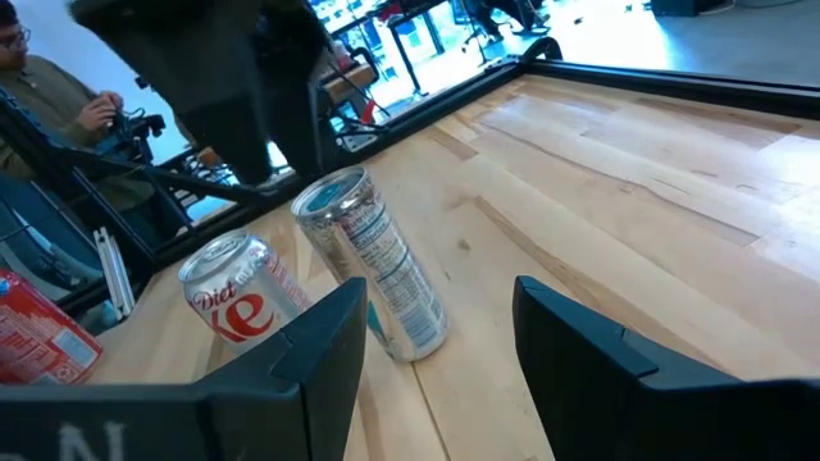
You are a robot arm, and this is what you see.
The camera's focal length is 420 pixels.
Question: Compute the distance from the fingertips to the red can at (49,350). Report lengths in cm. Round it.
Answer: 42 cm.

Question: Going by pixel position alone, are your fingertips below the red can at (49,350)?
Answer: No.

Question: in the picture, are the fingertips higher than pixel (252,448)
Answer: Yes.

